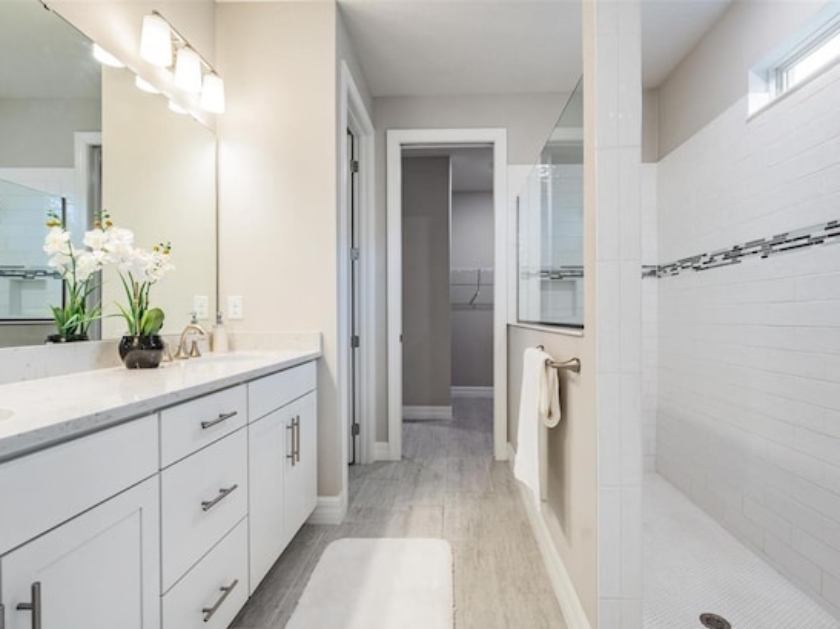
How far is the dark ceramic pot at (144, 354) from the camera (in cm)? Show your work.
Edges: (118, 350), (164, 350)
Actual size ≈ 15.9 cm
Size in pixels = 164 - 118 = 46 px
Focal length ≈ 430 px
Depth = focal length · actual size / size in pixels = 430 · 15.9 / 46 = 148.6 cm
